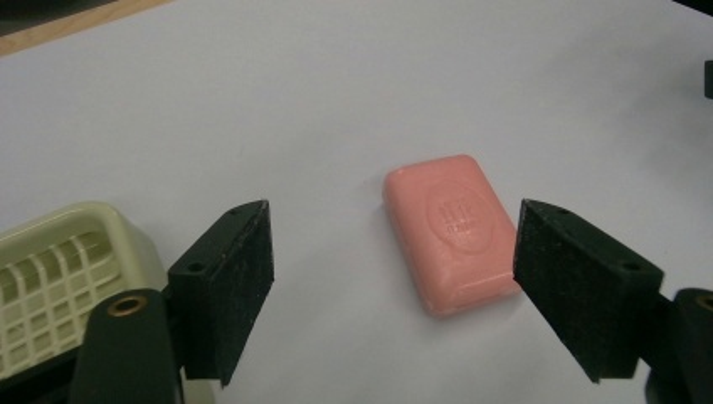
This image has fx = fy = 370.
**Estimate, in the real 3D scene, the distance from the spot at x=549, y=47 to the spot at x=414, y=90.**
12.9 cm

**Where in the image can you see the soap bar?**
x=453, y=233

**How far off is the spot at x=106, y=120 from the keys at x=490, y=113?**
Not in the image

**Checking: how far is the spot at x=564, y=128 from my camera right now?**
24.8 cm

